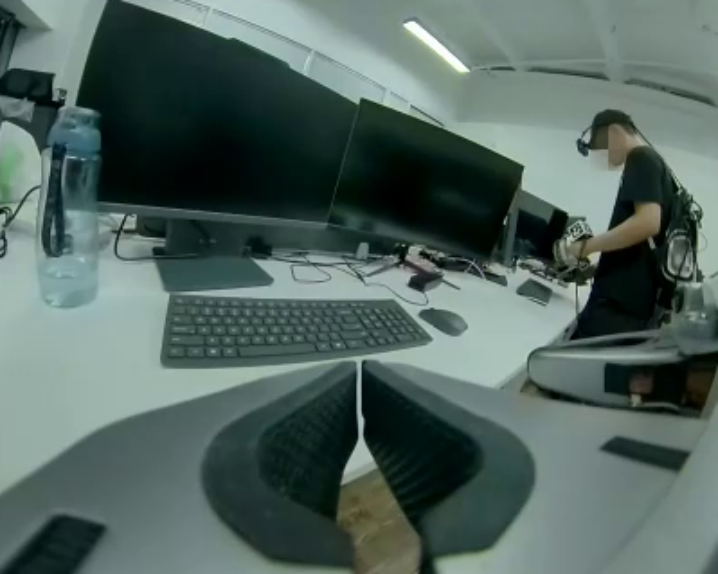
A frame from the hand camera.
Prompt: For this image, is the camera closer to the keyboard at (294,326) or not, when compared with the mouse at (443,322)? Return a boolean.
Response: True

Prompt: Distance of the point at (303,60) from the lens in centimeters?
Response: 227.4 cm.

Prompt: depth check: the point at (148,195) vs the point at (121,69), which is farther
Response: The point at (148,195).

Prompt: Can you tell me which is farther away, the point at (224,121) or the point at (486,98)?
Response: The point at (486,98).

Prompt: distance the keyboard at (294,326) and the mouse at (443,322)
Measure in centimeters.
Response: 31.7 cm.

